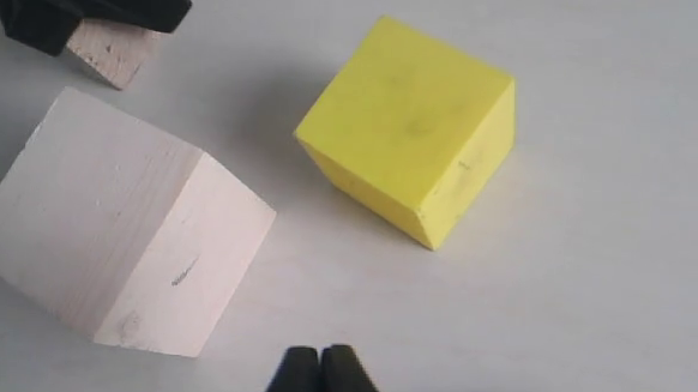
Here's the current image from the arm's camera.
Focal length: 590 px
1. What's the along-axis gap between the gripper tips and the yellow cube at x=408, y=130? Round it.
The yellow cube at x=408, y=130: 11 cm.
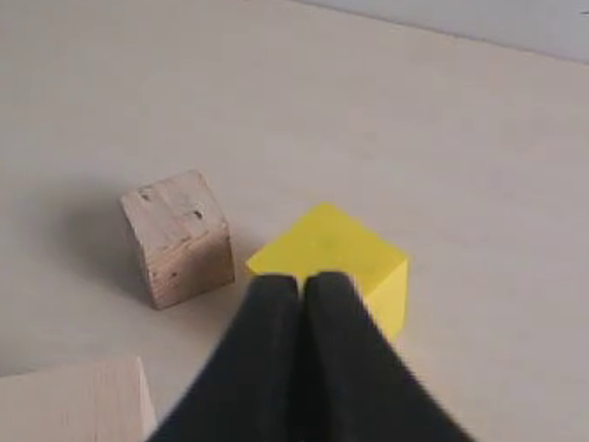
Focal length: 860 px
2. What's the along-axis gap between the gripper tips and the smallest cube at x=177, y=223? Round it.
The smallest cube at x=177, y=223: 33 cm.
